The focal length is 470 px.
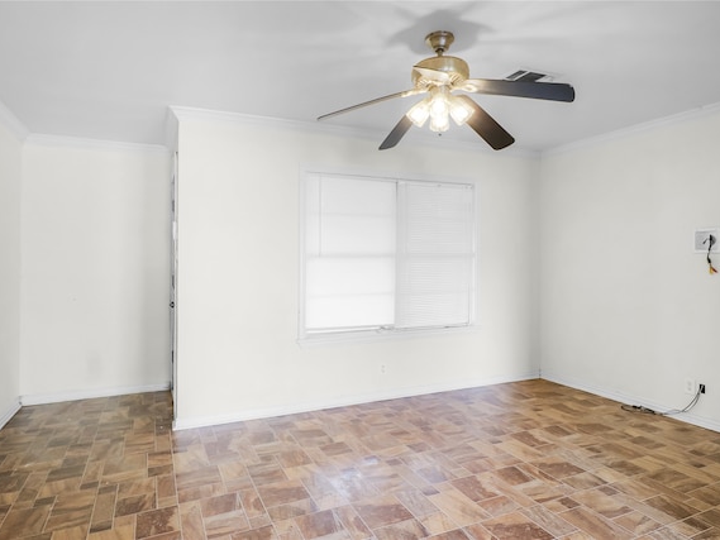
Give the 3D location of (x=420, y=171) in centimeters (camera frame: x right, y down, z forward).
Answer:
(60, -97, 462)

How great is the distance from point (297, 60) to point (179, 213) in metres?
1.63

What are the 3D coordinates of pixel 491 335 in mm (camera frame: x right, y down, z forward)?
(1401, 699, 4992)

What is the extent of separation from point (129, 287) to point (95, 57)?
2525mm

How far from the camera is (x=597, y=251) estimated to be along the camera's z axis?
4.59 m

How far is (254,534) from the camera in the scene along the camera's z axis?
230 cm

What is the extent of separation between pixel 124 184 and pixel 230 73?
2259 millimetres

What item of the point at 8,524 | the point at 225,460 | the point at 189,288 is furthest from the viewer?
the point at 189,288

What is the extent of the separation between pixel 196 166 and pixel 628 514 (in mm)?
3677

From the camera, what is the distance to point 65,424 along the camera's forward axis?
3.86m

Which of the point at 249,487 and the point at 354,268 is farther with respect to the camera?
the point at 354,268

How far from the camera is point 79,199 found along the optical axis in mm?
4528

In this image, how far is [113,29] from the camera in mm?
2432

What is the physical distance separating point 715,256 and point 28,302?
5.87m

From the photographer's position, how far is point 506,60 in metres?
2.73

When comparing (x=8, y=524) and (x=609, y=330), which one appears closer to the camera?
(x=8, y=524)

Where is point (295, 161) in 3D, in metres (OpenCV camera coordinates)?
(-0.56, -0.94, 4.11)

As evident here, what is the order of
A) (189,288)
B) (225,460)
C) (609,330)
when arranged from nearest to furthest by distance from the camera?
(225,460) → (189,288) → (609,330)

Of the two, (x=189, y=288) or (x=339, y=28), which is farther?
(x=189, y=288)

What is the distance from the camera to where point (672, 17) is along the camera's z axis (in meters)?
2.28

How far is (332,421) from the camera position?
387 cm

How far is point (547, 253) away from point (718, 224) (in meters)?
1.73

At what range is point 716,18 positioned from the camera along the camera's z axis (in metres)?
2.28
